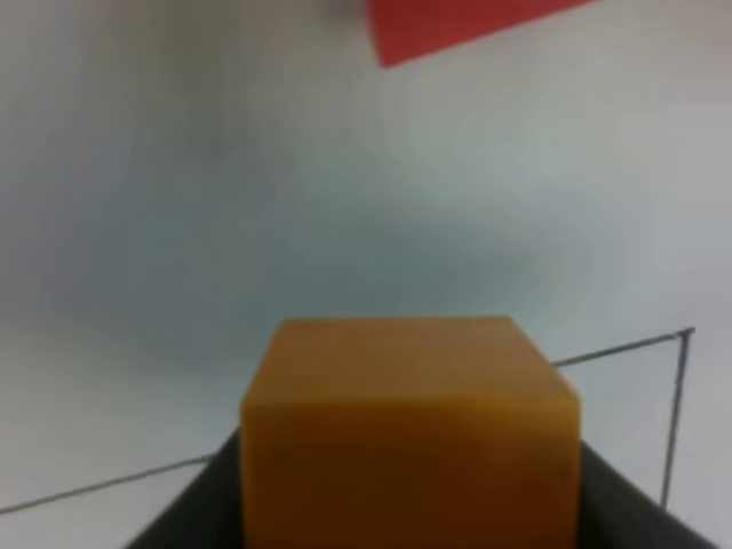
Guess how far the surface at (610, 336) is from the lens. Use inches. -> 8.2 in.
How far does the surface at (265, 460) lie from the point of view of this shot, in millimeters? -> 88 mm.
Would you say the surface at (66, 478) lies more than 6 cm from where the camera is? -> Yep.
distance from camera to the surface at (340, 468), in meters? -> 0.089 m.
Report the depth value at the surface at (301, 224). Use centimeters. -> 16.4 cm.
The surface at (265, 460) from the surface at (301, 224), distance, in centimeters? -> 8.4 cm.
